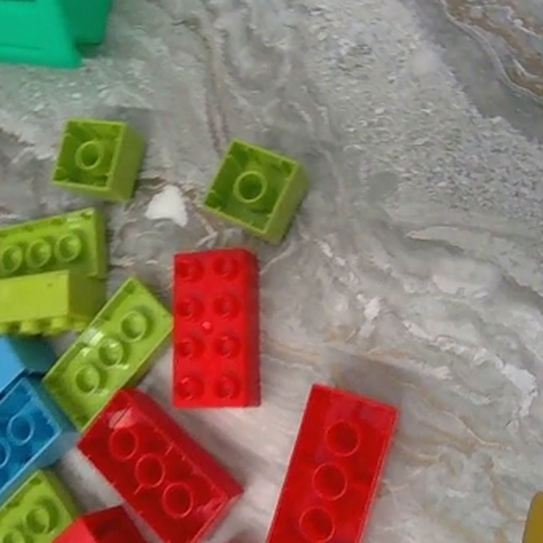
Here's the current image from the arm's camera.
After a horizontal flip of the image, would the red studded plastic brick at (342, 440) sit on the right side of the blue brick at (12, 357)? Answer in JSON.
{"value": "no"}
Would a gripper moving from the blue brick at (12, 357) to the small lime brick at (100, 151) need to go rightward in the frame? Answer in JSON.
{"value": "yes"}
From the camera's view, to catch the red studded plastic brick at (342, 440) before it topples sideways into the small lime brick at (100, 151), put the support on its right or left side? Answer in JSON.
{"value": "left"}
